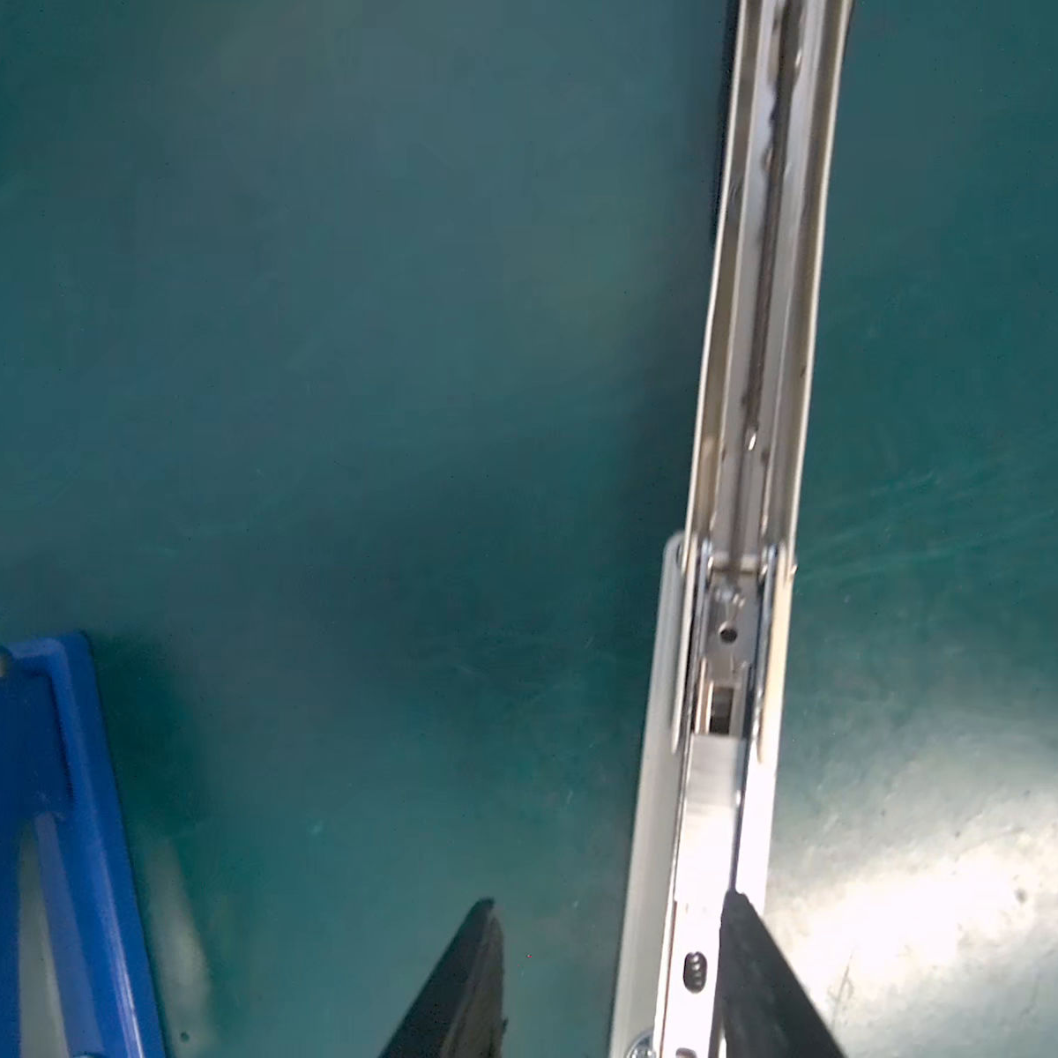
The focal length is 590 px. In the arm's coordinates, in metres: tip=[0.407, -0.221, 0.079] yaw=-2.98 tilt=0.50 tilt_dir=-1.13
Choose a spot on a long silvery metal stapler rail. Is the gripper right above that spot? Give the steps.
Long silvery metal stapler rail: pixel (718, 663)
Going straight down, the gripper lands at: (636, 767)
Offset right in the image ≈ 0.021 m
Offset up in the image ≈ 0.029 m
Image right, in the arm's axes = (cos(yaw), sin(yaw)) = (cos(-2.98), sin(-2.98)) = (-0.987, -0.161)
Image up, in the arm's axes = (-sin(yaw), cos(yaw)) = (0.161, -0.987)
Move = offset right * image right + offset up * image up = 0.021 * (-0.987, -0.161) + 0.029 * (0.161, -0.987) = (-0.016, -0.032) m
Goal = tip + move = (0.407, -0.221) + (-0.016, -0.032) = (0.391, -0.253) m
Distance to move = sqrt((-0.016)^2 + (-0.032)^2) = 0.036 m
Lined up (within 0.02 m)? 0.036 >= 0.02, so no
